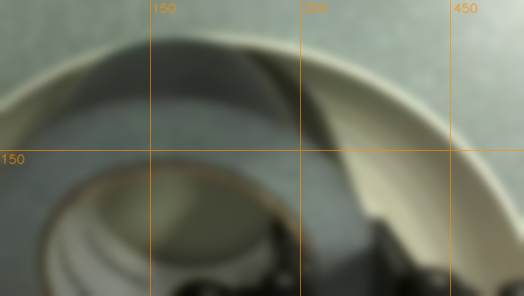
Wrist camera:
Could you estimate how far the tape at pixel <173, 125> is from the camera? 13.4 centimeters
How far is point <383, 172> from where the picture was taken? 21.6 centimeters
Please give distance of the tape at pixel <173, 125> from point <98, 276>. 9.3 centimeters
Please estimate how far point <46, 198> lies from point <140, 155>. 3.1 centimeters
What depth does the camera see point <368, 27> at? 21.1 centimeters
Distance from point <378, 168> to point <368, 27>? 5.6 centimeters
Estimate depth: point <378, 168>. 21.6 centimeters
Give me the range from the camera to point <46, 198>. 14.3 centimeters
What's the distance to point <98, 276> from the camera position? 19.7 centimeters
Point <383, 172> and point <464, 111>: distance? 4.0 centimeters
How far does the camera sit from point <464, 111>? 21.8 centimeters
